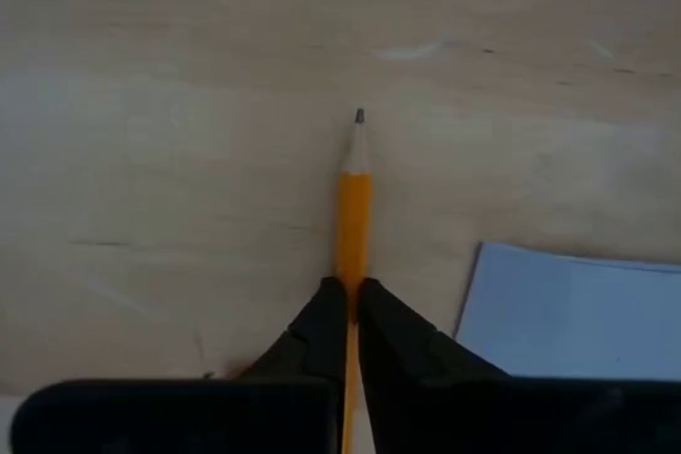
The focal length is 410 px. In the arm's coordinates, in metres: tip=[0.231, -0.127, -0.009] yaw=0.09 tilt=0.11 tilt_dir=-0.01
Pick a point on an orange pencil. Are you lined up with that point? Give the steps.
Orange pencil: at (353, 202)
Going straight down, the gripper lands at: (349, 298)
Offset right in the image ≈ -0.001 m
Offset up in the image ≈ 0.027 m
Image right, in the arm's axes = (cos(yaw), sin(yaw)) = (cos(0.09), sin(0.09)) = (0.996, 0.090)
Image up, in the arm's axes = (-sin(yaw), cos(yaw)) = (-0.090, 0.996)
Move = offset right × image right + offset up × image up = -0.001 × (0.996, 0.090) + 0.027 × (-0.090, 0.996) = (-0.003, 0.027) m
New position = tip + move = (0.231, -0.127) + (-0.003, 0.027) = (0.228, -0.100) m
Distance to move = √((-0.003)² + 0.027²) = 0.027 m
Lined up (within 0.02 m)? 0.027 ≥ 0.02, so no
